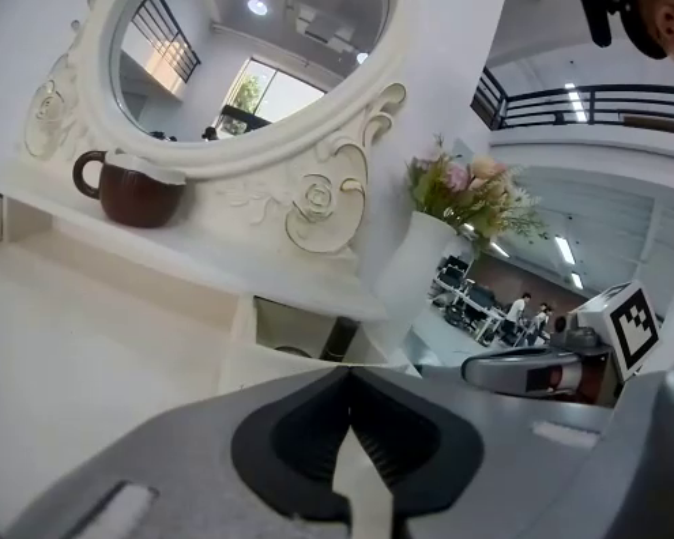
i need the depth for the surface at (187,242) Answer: Its depth is about 20.0 cm.
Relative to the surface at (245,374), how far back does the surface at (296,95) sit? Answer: 12.2 cm farther.
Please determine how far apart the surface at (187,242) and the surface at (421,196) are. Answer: Close to 30.9 cm.
